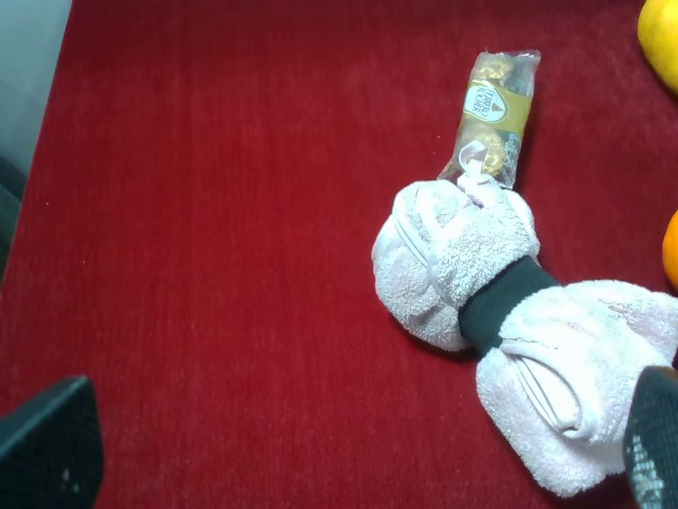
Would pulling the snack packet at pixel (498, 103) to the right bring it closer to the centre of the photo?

No

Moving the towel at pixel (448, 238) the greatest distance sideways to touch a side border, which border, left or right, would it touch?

Left

